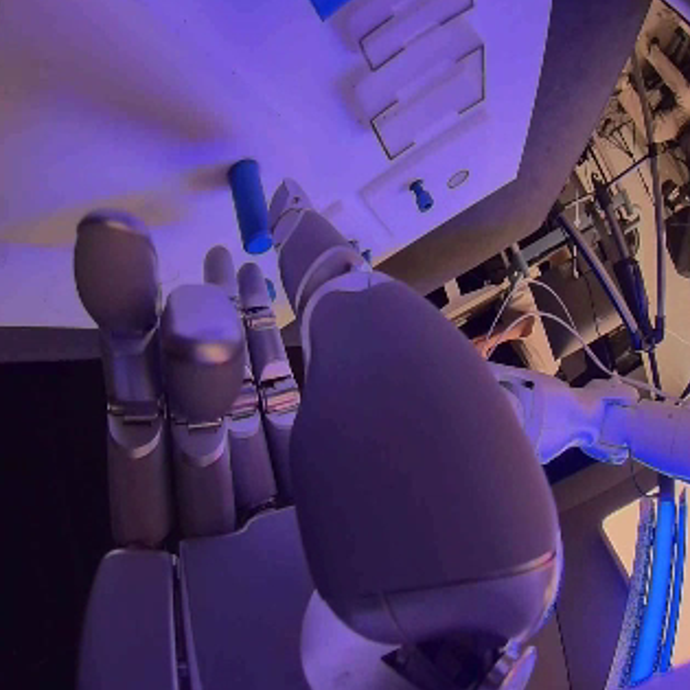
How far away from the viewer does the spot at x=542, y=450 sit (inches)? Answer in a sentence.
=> The spot at x=542, y=450 sits 12.6in from the camera.
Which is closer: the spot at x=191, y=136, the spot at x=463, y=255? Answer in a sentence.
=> Of the spot at x=191, y=136 and the spot at x=463, y=255, the shallower in depth is the spot at x=191, y=136.
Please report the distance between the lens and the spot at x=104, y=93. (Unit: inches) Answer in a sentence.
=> From where the picture was taken, the spot at x=104, y=93 is about 2.9in away.
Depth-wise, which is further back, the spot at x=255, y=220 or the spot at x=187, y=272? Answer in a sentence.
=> Checking the spot at x=255, y=220 against the spot at x=187, y=272, the farther from the camera turns out to be the spot at x=187, y=272.
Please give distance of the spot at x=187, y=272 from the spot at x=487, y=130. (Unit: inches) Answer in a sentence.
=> The spot at x=187, y=272 and the spot at x=487, y=130 sit about 10.3in from each other.
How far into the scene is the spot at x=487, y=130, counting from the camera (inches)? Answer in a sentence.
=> The distance from the camera to the spot at x=487, y=130 is 8.0in.
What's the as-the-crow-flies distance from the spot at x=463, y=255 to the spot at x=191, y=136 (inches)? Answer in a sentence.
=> From the spot at x=463, y=255 to the spot at x=191, y=136 it is 20.2in.
